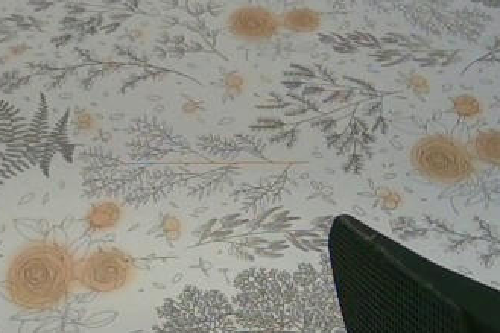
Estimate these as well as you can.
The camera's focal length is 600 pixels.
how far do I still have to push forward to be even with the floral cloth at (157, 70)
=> 267 mm
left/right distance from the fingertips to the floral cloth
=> left 4 mm
